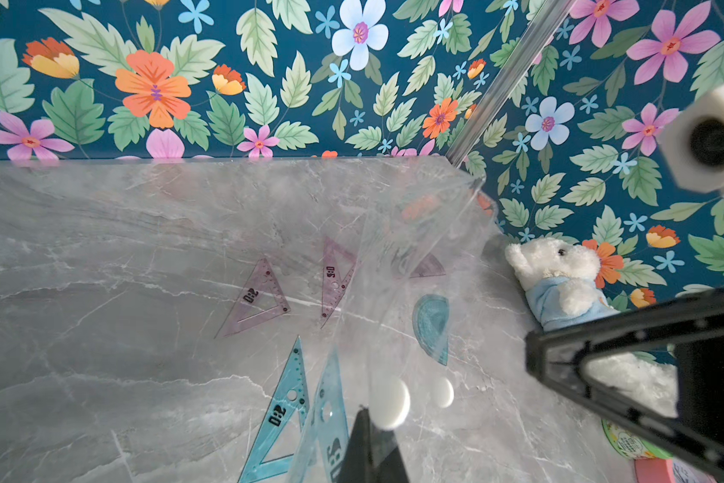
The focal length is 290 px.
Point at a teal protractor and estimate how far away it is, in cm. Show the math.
Position in the image: (434, 322)
Endpoints: (429, 356), (431, 294)
Span in pixels = √((431 - 429)² + (356 - 294)²) = 62 px
Physical span ≈ 8.8 cm
Depth = focal length × physical span / span in pixels = 290 × 8.8 / 62 = 41.2 cm
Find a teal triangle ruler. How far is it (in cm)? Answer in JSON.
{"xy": [277, 416], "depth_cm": 27.6}
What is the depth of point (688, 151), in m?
0.116
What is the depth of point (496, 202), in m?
0.685
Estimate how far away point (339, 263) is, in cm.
40.2
